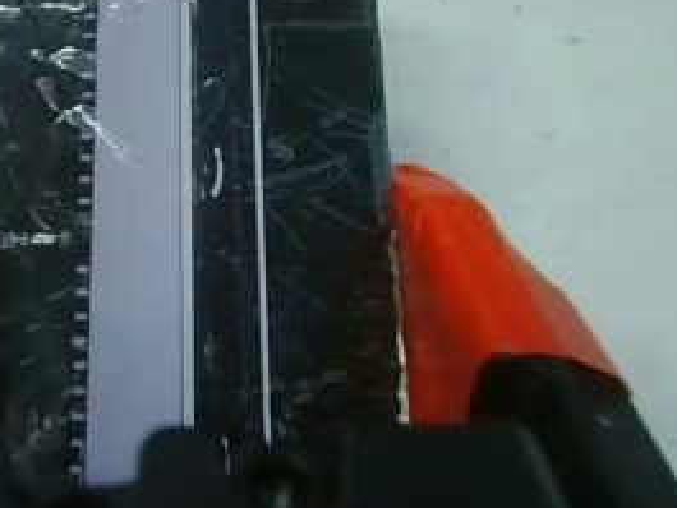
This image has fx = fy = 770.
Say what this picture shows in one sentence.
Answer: A close-up shows a shiny dark item with pale stripes on a light surface, with a bright orange-red piece touching its right edge.
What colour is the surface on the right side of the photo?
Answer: The surface on the right is a pale greyish white.
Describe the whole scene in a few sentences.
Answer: A dark, glossy item that looks wrapped in clear plastic fills the left and middle of the view, with a wide pale band and thinner light lines running along it. An orange-red piece joined to a black part presses near its right edge. The background on the right is a plain, light surface with a few small marks.
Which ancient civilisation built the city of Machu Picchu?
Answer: The Inca built Machu Picchu.
Depth of the spot seen at (177, 167) from the viewer?
Answer: ~112 mm
